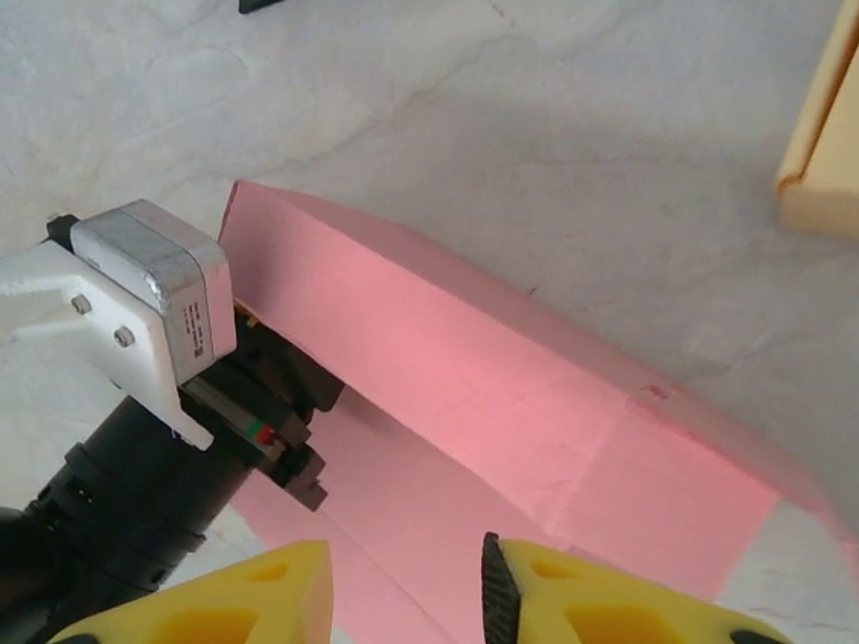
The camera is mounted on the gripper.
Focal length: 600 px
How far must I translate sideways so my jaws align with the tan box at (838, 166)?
right 11.9 cm
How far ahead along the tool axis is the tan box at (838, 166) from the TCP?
10.1 cm
